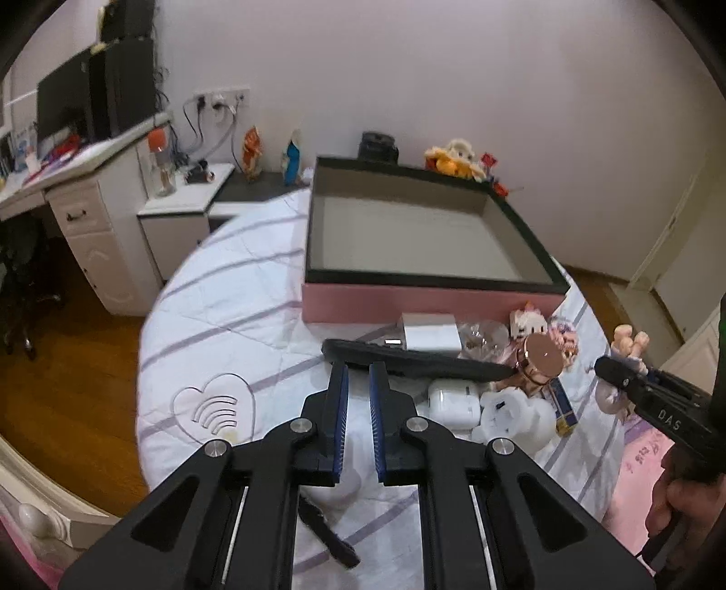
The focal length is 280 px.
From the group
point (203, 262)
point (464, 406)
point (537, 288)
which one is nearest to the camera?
point (464, 406)

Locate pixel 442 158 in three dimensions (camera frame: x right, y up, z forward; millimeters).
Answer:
(318, 515, 903)

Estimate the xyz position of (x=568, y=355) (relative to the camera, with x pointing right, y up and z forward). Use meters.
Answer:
(0.231, -0.061, 0.235)

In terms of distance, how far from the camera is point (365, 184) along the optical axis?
376 mm

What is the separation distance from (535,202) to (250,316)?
1611 millimetres

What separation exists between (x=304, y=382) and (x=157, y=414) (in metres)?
0.12

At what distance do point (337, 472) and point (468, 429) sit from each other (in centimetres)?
16.3

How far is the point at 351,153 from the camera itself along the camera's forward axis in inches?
42.05

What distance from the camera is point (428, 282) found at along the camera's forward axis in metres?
0.21

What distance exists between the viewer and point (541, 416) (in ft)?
0.52

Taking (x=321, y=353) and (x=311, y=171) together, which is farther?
(x=311, y=171)

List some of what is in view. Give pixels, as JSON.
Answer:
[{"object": "white desk", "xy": [76, 199]}, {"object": "monitor", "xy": [63, 106]}]

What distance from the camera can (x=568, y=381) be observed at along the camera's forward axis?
0.743 ft

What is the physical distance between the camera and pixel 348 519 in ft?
0.44

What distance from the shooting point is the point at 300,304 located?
24.4 centimetres

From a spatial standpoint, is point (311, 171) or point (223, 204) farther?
point (311, 171)

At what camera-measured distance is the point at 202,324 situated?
0.693ft

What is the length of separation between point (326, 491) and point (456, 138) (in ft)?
4.22
